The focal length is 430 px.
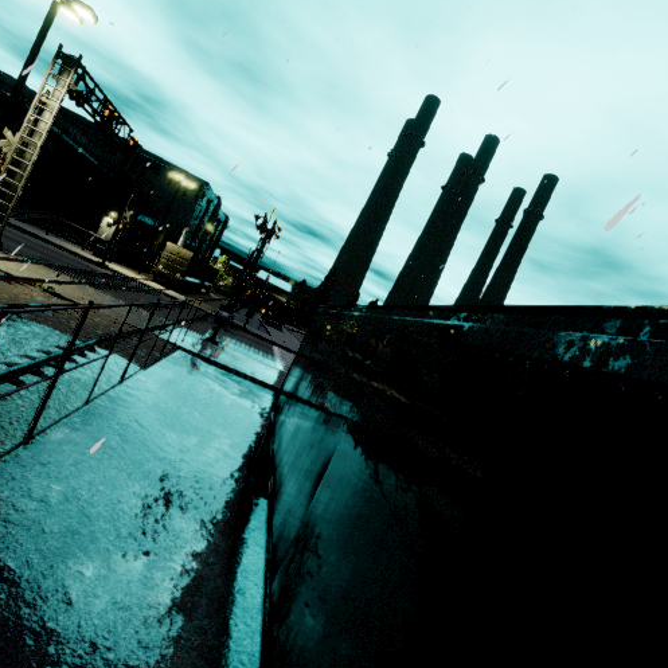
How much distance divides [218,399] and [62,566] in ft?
30.5

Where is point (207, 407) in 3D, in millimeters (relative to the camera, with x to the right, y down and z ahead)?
(-3674, 2182, 12621)

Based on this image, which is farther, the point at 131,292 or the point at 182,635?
the point at 131,292

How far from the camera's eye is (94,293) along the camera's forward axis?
2022 cm

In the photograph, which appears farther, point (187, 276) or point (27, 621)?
point (187, 276)

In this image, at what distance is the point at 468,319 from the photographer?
8.10 feet

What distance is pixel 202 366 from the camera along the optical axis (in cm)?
1668

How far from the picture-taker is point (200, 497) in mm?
7434

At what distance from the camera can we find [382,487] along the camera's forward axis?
245 cm

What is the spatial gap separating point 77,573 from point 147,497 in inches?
82.3

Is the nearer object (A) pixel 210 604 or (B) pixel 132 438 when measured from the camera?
(A) pixel 210 604

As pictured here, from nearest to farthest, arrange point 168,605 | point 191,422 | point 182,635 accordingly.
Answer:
point 182,635 → point 168,605 → point 191,422

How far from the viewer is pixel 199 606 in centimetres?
498

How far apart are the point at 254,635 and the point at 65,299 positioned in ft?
50.8

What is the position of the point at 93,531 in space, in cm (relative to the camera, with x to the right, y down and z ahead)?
(-291, 240, 526)

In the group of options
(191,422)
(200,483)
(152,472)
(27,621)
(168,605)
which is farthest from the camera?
(191,422)

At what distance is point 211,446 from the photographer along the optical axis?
9880mm

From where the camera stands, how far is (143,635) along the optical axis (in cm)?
430

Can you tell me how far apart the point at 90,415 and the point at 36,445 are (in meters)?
1.71

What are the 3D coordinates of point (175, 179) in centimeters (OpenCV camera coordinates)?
(-2452, -2375, 6876)

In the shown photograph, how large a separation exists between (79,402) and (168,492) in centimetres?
258

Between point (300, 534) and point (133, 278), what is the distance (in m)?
36.7

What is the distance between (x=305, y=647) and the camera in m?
2.45
